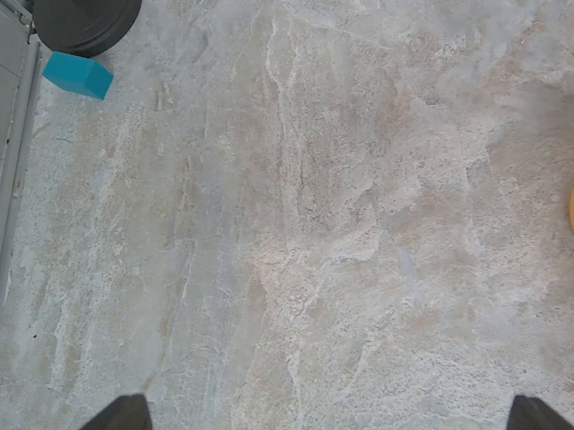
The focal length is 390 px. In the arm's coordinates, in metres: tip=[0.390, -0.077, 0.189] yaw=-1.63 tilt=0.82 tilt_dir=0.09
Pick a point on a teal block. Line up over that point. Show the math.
Teal block: at (75, 73)
Going straight down, the gripper lands at: (373, 358)
Error right in the image ≈ -0.260 m
Error up in the image ≈ 0.223 m
Image right, in the arm's axes = (cos(yaw), sin(yaw)) = (cos(-1.63), sin(-1.63)) = (-0.059, -0.998)
Image up, in the arm's axes = (-sin(yaw), cos(yaw)) = (0.998, -0.059)
Move = error right × image right + error up × image up = -0.260 × (-0.059, -0.998) + 0.223 × (0.998, -0.059) = (0.238, 0.246) m
Target = tip + move = (0.390, -0.077) + (0.238, 0.246) = (0.628, 0.169) m
Length of the move = √(0.238² + 0.246²) = 0.342 m
Lined up before moving (within 0.02 m)? 0.342 ≥ 0.02, so no
